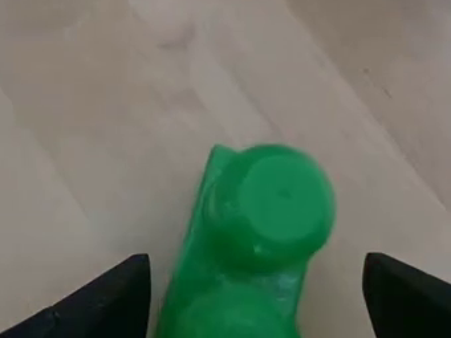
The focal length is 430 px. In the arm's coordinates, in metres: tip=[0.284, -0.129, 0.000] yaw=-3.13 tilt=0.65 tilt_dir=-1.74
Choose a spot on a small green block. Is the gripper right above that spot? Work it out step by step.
Small green block: pixel (251, 293)
Going straight down, the gripper lands at: (256, 271)
Offset right in the image ≈ -0.005 m
Offset up in the image ≈ -0.007 m
Image right, in the arm's axes = (cos(yaw), sin(yaw)) = (cos(-3.13), sin(-3.13)) = (-1.000, -0.012)
Image up, in the arm's axes = (-sin(yaw), cos(yaw)) = (0.012, -1.000)
Move = offset right · image right + offset up · image up = -0.005 · (-1.000, -0.012) + (-0.007) · (0.012, -1.000) = (0.005, 0.007) m
Goal = tip + move = (0.284, -0.129) + (0.005, 0.007) = (0.289, -0.122) m
Length of the move = √(0.005² + 0.007²) = 0.009 m
Lined up (within 0.02 m)? 0.009 < 0.02, so yes
